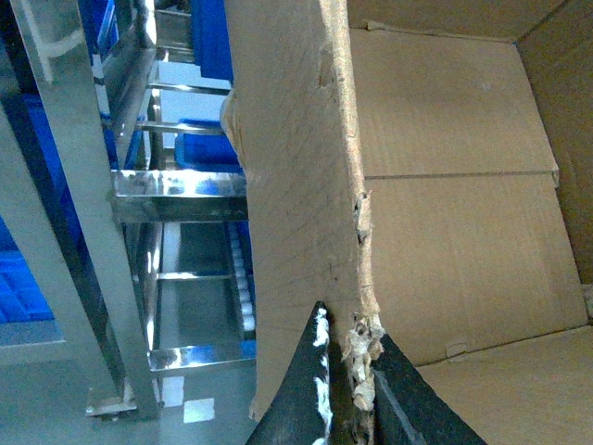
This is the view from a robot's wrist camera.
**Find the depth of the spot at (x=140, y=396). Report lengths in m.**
0.708 meters

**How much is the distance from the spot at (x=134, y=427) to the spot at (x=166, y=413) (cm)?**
6.7 centimeters

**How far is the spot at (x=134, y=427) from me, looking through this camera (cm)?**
80.1 centimeters

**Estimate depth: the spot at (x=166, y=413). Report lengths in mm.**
837 millimeters

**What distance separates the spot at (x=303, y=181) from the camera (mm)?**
109 millimeters

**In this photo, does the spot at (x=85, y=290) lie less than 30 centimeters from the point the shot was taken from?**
no

